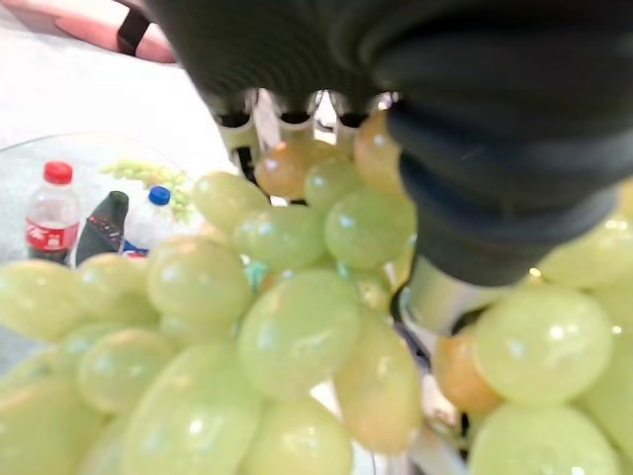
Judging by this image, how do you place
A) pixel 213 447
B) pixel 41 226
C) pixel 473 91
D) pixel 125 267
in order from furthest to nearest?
pixel 41 226 > pixel 125 267 > pixel 213 447 > pixel 473 91

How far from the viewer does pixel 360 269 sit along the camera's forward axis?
0.098 metres

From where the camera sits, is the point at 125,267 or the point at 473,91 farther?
the point at 125,267

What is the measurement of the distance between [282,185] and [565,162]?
0.096 metres

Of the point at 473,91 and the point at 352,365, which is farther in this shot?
the point at 352,365

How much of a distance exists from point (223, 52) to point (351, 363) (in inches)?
3.29

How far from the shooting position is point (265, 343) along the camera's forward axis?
0.074 meters

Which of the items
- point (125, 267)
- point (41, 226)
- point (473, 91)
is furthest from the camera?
point (41, 226)

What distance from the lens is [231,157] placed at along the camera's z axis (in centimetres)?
13.6

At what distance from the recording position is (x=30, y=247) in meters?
0.440

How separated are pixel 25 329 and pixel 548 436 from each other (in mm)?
137

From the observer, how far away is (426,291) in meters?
0.078

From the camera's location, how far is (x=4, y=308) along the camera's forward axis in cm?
8.1

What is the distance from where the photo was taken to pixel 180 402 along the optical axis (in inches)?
2.90

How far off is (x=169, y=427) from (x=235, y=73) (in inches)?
3.49

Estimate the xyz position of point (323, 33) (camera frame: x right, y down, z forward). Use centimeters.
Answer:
(0.0, -4.4, 6.0)

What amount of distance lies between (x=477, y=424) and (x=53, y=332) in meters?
0.124

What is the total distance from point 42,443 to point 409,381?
0.090 metres

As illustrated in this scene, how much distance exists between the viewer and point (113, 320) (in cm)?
9.0

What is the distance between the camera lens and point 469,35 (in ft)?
0.143

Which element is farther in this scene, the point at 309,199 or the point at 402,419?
the point at 309,199

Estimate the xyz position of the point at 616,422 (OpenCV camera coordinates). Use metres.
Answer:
(0.070, 0.040, 0.074)

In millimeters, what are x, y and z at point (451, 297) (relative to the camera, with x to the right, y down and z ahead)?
(31, 10, 75)
